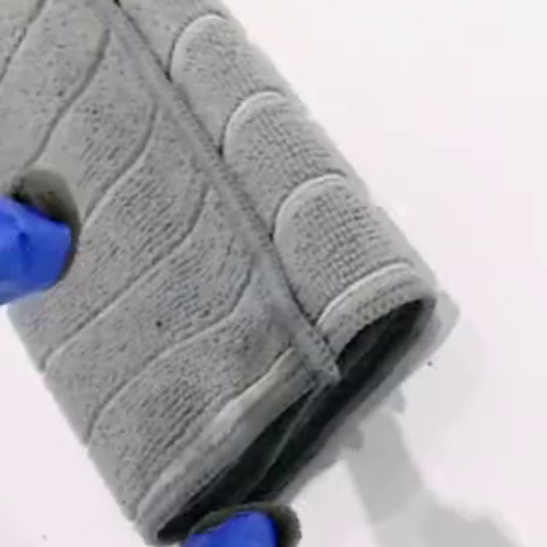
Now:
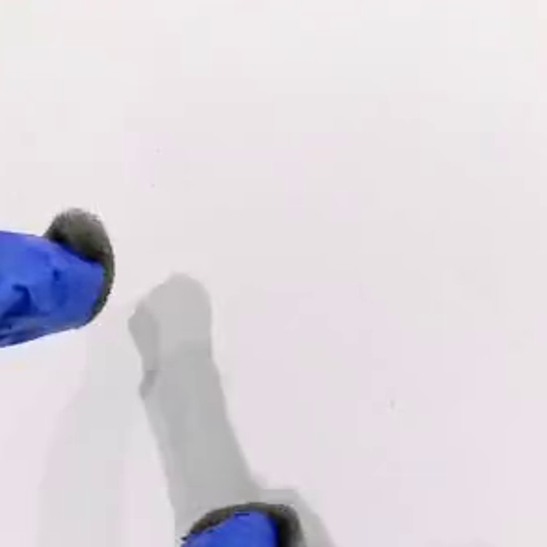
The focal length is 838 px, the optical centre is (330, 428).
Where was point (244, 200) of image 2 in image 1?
[340, 492]
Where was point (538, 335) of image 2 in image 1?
out of view
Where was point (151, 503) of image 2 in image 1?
out of view
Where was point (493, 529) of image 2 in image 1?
out of view
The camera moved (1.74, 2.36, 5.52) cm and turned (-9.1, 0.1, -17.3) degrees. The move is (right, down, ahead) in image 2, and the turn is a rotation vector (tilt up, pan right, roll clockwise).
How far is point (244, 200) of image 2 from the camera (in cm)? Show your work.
In image 1: (340, 492)
Lens distortion: small
With the camera's turn undone = (340, 492) rotated by (9.1, -0.1, 17.3) degrees = (339, 361)
Parallax in y = 361 - 200 = 161 px
Pixels from centre = 361 - 428 = -67 px
Depth = (focal length · move down - pixels from centre · move ahead) / parallax = (838 · 2.36 - (-67) · 5.52) / 161 = (1977.68 - (-369.84)) / 161 = 2347.52 / 161 = 14.6 cm
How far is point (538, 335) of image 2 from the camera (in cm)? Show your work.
In image 1: out of view, so can't triangulate
Depth by eye ≈ 12.5 cm
